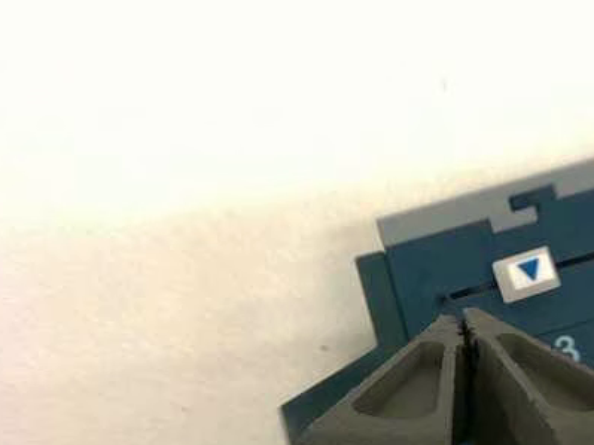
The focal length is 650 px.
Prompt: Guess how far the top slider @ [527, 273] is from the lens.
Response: about 20.6 cm

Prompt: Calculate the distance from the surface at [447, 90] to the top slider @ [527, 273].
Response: about 13.7 cm

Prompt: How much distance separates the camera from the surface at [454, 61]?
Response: about 31.6 cm

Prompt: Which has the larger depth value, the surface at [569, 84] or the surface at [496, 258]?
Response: the surface at [569, 84]

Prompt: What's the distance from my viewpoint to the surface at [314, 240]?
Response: about 31.6 cm

